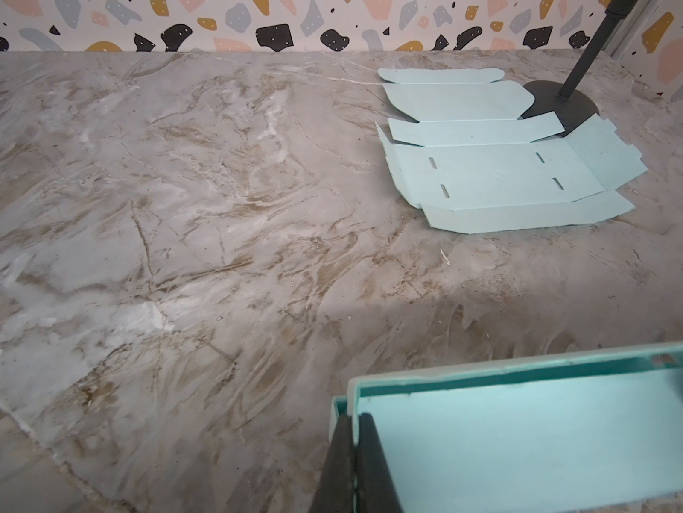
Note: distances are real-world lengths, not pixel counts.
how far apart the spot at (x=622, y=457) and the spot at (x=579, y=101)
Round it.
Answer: Around 47 cm.
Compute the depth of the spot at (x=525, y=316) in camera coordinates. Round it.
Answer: Around 24 cm.
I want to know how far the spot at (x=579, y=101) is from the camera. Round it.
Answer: Around 41 cm.
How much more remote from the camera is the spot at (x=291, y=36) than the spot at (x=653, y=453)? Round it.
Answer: Around 40 cm.
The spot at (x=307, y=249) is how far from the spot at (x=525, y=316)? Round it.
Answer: Around 20 cm.
